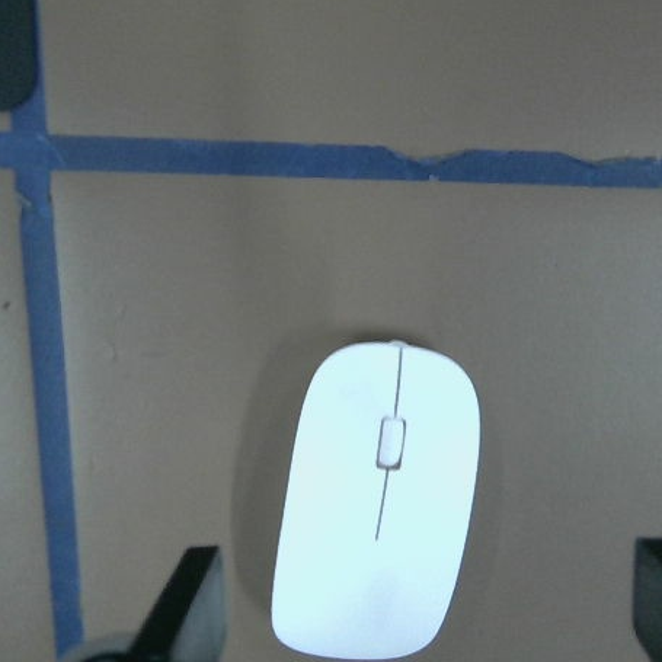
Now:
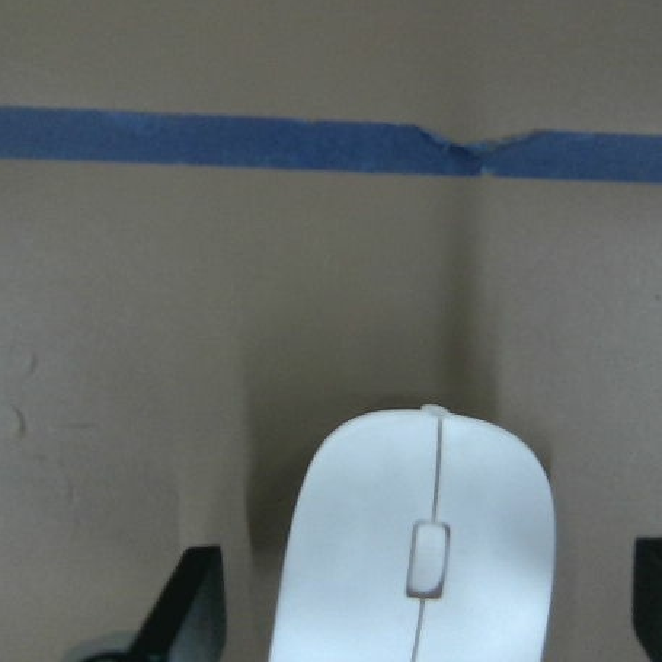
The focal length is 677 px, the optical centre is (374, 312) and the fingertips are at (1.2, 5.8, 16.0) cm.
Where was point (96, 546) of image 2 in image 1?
[164, 439]
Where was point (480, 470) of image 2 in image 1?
[429, 383]
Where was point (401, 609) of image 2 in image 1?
[372, 476]
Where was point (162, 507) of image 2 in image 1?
[209, 411]
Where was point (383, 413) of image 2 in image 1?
[362, 344]
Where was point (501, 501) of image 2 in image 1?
[443, 404]
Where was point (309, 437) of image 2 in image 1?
[311, 361]
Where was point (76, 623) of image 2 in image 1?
[149, 495]
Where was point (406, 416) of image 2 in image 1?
[378, 346]
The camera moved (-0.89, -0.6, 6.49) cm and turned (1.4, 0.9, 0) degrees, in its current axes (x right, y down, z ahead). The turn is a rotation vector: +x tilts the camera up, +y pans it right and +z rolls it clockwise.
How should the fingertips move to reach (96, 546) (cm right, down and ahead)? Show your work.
Same point in image 1: (164, 439)
Lens distortion: small
Corrected for the turn = (164, 439) rotated by (-1.4, -0.9, 0) degrees = (151, 457)
Shift in y = 457 - 546 = -89 px
Pixels from centre = 457 - 312 = 145 px
Depth = (focal length * move down - pixels from centre * move ahead) / shift = (677 * (-0.6) - 145 * 6.49) / (-89) = (-406.2 - 941.05) / (-89) = -1347.25 / (-89) = 15.1 cm
Right of the camera = (x - centre x) * depth / focal length = (96 - 374) * 15.1 / 677 = -6.2 cm
Down from the camera = (y - centre y) * depth / focal length = (546 - 312) * 15.1 / 677 = 5.2 cm
From the fingertips = (right, down, depth) - fingertips = (-6.2, 5.2, 15.1) - (1.2, 5.8, 16.0) = (-7.4, -0.6, -0.9) cm
Is that point where the fingertips would close? no
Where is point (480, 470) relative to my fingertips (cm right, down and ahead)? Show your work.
Same point in image 1: (429, 383)
Lens distortion: small
Corrected for the turn = (429, 383) rotated by (-1.4, -0.9, 0) degrees = (418, 400)
Shift in y = 400 - 470 = -70 px
Pixels from centre = 400 - 312 = 88 px
Depth = (focal length * move down - pixels from centre * move ahead) / shift = (677 * (-0.6) - 88 * 6.49) / (-70) = (-406.2 - 571.12) / (-70) = -977.32 / (-70) = 14.0 cm
Right of the camera = (x - centre x) * depth / focal length = (480 - 374) * 14.0 / 677 = 2.2 cm
Down from the camera = (y - centre y) * depth / focal length = (470 - 312) * 14.0 / 677 = 3.3 cm
From the fingertips = (right, down, depth) - fingertips = (2.2, 3.3, 14.0) - (1.2, 5.8, 16.0) = (1.0, -2.5, -2.0) cm
Is that point where the fingertips would close? no
